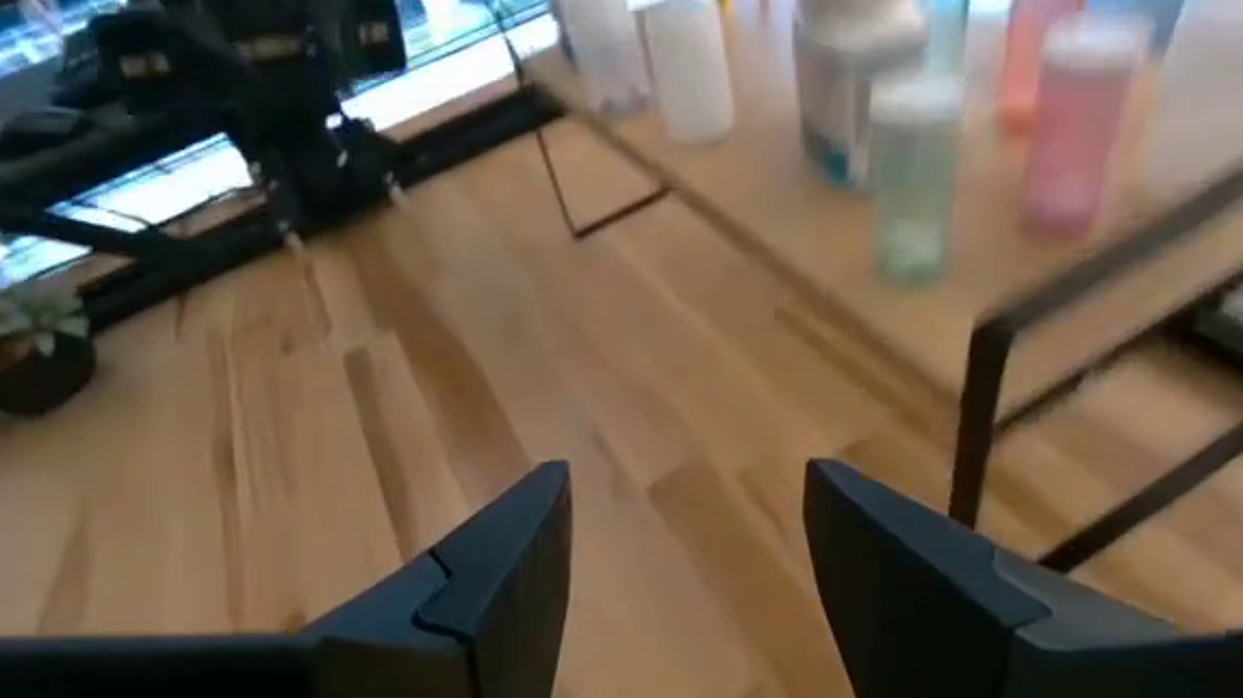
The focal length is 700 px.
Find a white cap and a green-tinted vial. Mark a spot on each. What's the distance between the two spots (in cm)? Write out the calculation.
White cap: pixel (1098, 42), depth ~ 19.3 cm
Green-tinted vial: pixel (914, 105), depth ~ 19.3 cm
Gap in the image plane ~ 5.4 cm
Depth gap = 19.3 - 19.3 = 0.0 cm
Total distance = sqrt(gap in the image plane**2 + depth gap**2) = sqrt(5.4**2 + 0.0**2) = 5.4 cm
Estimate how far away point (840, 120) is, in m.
0.255
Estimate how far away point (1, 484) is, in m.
0.512
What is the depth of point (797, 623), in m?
0.311
